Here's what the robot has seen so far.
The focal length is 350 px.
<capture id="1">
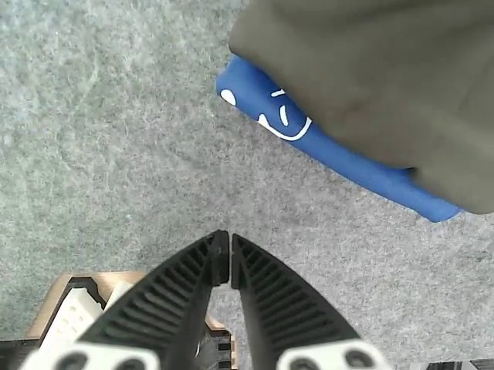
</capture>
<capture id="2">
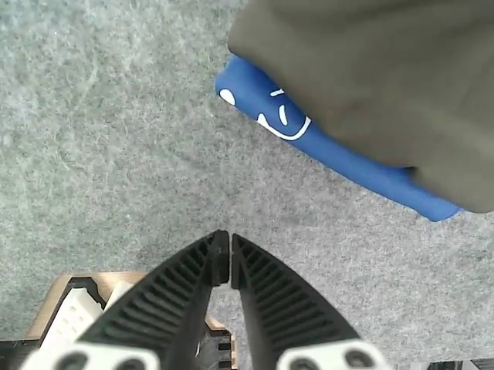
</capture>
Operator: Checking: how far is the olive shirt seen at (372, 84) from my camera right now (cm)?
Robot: 15.3
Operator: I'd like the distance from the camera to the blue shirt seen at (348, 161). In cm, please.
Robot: 18.1
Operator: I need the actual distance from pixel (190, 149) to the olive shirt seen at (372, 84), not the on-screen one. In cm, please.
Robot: 12.1
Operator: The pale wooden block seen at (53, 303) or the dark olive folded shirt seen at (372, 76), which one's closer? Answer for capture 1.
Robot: dark olive folded shirt
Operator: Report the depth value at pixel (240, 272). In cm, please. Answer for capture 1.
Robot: 11.8
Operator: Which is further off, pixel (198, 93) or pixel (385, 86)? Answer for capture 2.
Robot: pixel (198, 93)
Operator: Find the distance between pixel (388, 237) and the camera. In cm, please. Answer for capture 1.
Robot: 26.1
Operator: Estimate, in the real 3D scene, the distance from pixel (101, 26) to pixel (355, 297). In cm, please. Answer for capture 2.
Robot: 25.7
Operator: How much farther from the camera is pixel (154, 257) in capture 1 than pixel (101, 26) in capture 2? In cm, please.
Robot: 4.6
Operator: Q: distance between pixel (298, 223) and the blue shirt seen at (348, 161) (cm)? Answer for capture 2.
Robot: 8.3
